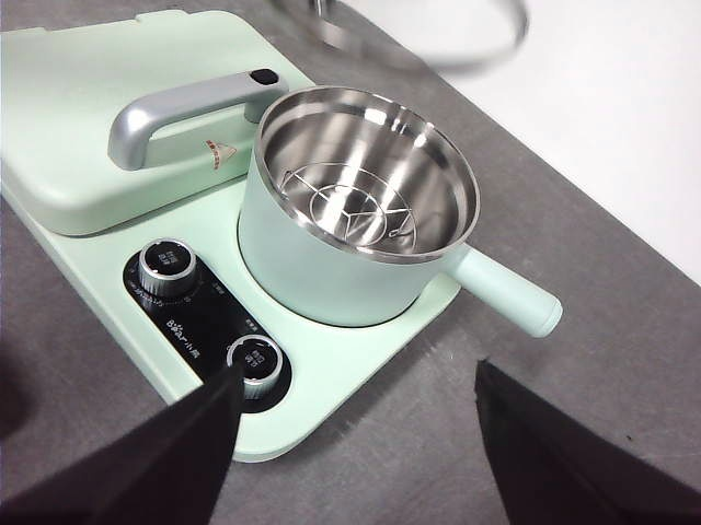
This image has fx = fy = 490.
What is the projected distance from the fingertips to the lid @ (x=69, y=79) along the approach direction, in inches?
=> That'd be 10.7 inches.
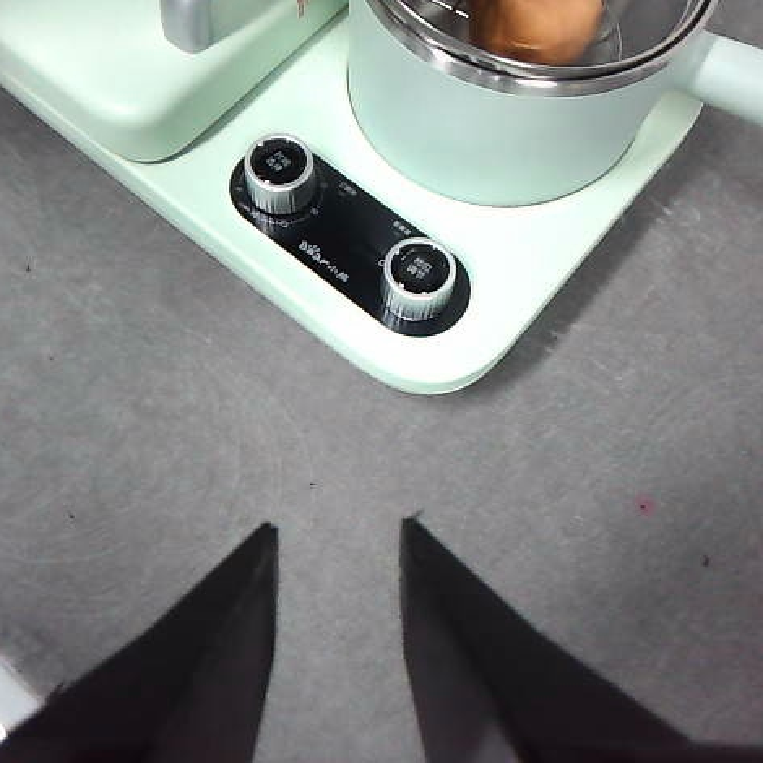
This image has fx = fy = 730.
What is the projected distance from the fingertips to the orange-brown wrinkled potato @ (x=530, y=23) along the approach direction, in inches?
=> That'd be 9.4 inches.
